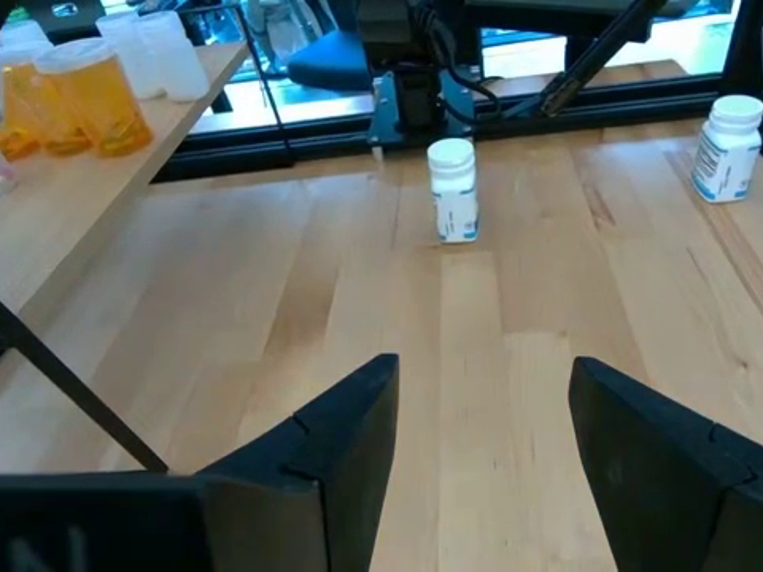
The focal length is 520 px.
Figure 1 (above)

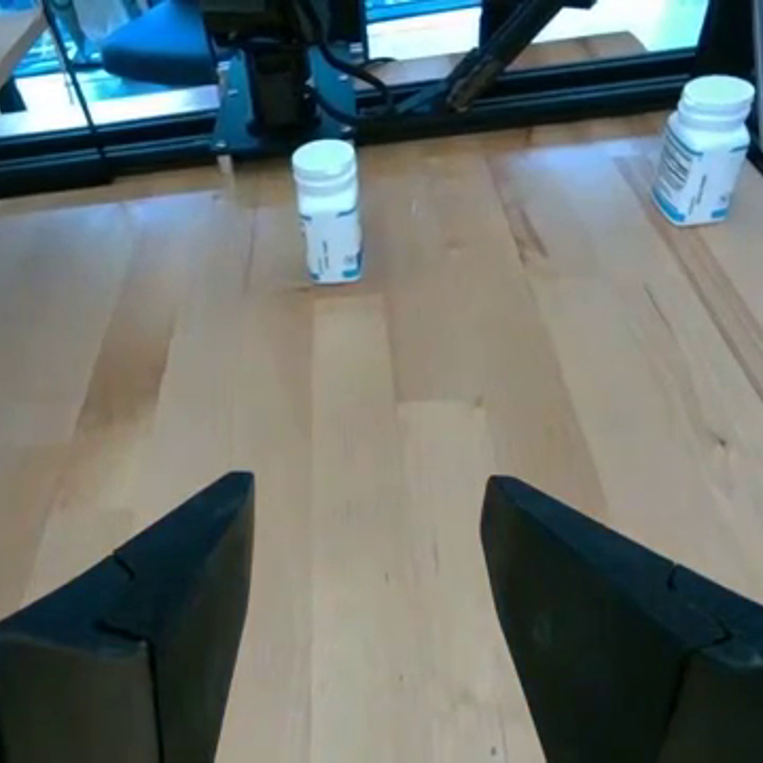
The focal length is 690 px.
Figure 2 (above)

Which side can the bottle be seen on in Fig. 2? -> right
